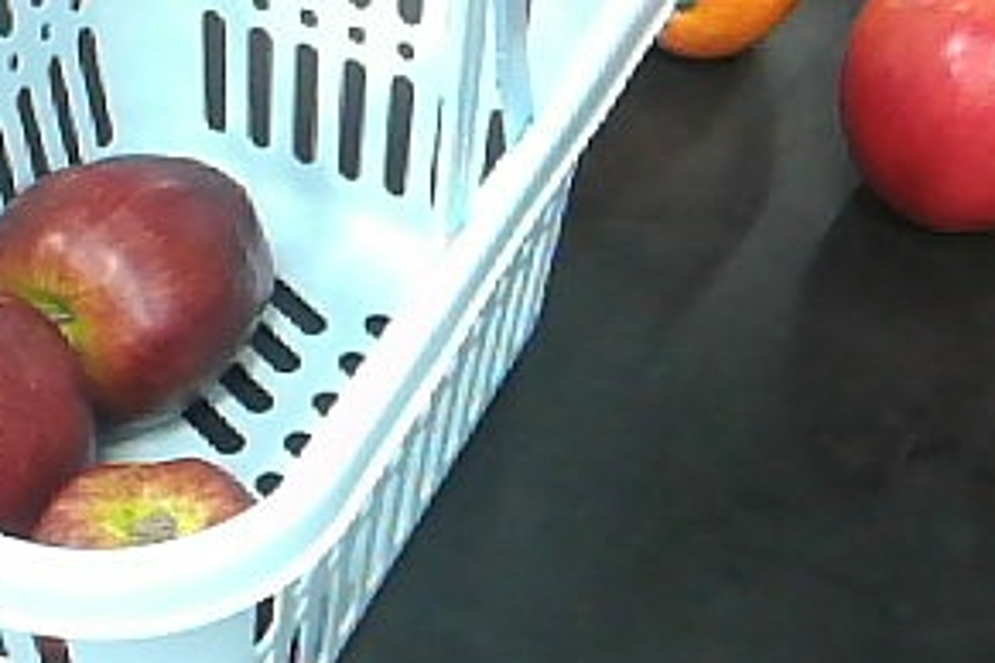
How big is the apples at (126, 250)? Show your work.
Actual size ~ 6.9 cm
Edge pixels: (57, 171), (223, 362)
Size in the image = sqrt((223 - 57)**2 + (362 - 171)**2) = 253 px
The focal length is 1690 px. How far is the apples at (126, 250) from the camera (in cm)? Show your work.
Distance = focal length * actual size / size in the image = 1690 * 6.9 / 253 = 46.1 cm
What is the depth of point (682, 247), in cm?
58.4
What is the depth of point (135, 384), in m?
0.456
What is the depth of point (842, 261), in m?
0.585
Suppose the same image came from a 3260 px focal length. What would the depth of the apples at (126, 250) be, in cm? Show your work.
Distance = focal length * actual size / size in the image = 3260 * 6.9 / 253 = 88.9 cm
